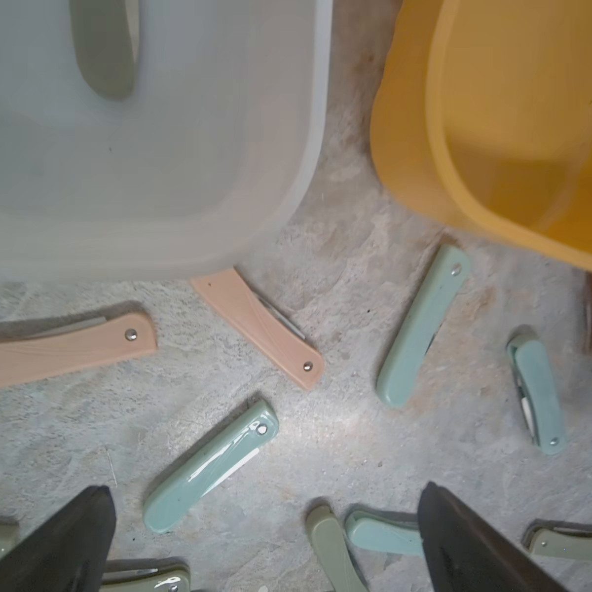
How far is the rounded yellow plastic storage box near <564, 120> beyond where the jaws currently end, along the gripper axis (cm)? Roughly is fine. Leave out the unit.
15

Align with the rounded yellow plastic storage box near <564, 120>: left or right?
right

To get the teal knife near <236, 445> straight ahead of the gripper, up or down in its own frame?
down

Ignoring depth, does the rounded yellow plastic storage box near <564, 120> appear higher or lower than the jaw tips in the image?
Higher

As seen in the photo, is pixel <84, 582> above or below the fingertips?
Below

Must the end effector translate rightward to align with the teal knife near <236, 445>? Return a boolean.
False

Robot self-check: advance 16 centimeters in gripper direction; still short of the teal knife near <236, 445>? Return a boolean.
False

